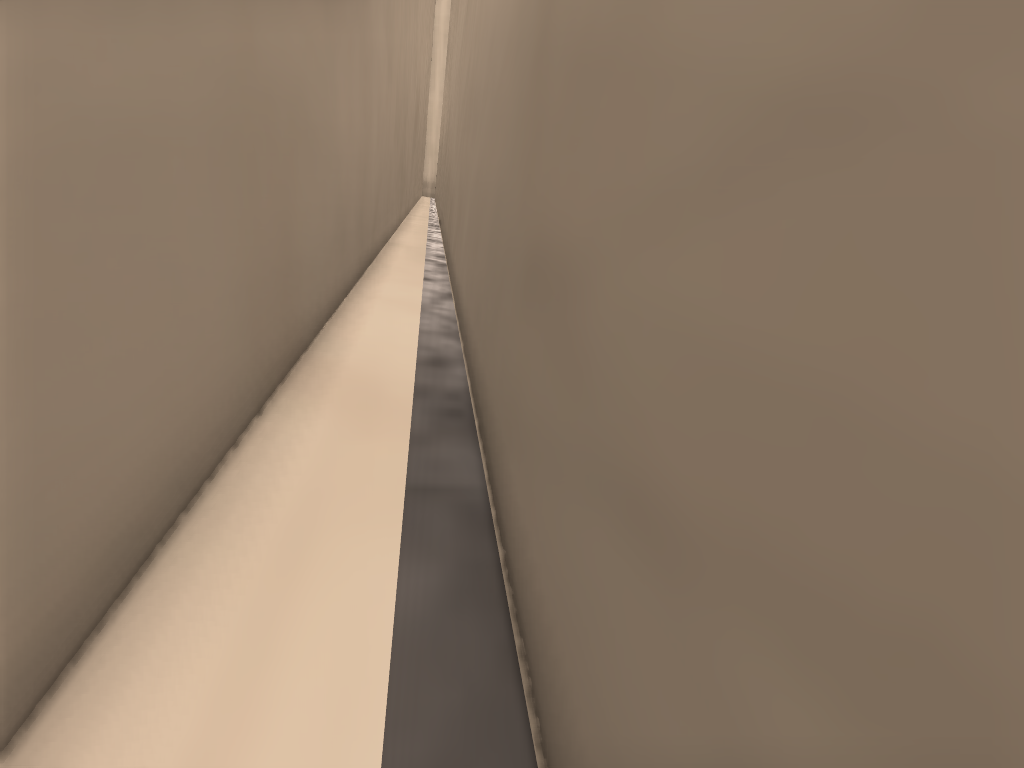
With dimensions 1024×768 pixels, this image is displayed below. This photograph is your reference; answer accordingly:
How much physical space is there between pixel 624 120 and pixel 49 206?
0.159 metres

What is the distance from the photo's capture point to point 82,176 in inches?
4.68

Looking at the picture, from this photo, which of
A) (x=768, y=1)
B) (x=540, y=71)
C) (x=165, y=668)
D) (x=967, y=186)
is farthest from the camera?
(x=540, y=71)

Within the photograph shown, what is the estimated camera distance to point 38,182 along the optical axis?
106 millimetres

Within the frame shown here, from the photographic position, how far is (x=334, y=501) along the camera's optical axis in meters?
0.210

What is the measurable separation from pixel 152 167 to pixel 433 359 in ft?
0.873

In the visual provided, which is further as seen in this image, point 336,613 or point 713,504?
point 336,613

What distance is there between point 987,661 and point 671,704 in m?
0.052

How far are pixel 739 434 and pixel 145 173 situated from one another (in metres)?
0.206

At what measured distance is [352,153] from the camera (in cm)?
50.9

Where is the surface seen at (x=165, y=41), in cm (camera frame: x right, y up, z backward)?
(-13.0, 12.9, -15.0)

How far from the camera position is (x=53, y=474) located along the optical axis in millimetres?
117

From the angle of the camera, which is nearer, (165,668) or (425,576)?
(165,668)

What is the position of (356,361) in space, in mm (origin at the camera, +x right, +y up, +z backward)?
(-144, 21, -368)

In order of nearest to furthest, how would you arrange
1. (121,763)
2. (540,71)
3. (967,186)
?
1. (967,186)
2. (121,763)
3. (540,71)

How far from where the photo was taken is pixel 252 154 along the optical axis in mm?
229

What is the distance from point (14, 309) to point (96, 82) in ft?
0.246

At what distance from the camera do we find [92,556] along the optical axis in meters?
0.134

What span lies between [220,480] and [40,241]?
13.8 cm

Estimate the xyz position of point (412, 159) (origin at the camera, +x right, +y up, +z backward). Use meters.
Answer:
(-0.493, 1.113, -1.972)

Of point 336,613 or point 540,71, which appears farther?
point 540,71

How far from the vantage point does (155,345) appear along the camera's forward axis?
0.158 meters

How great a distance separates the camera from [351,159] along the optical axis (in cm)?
50.6
